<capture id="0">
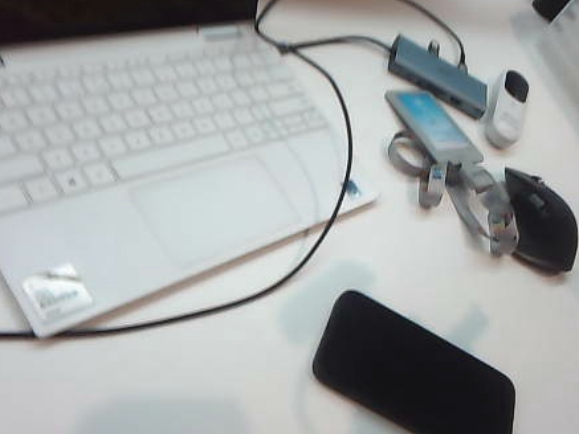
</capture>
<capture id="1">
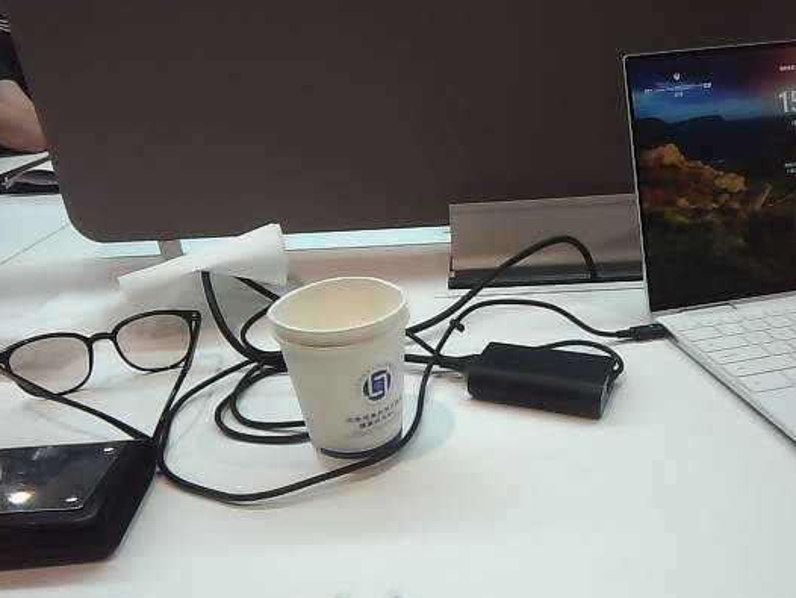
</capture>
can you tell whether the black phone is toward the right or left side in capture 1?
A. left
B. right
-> A
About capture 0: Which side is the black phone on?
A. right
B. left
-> A
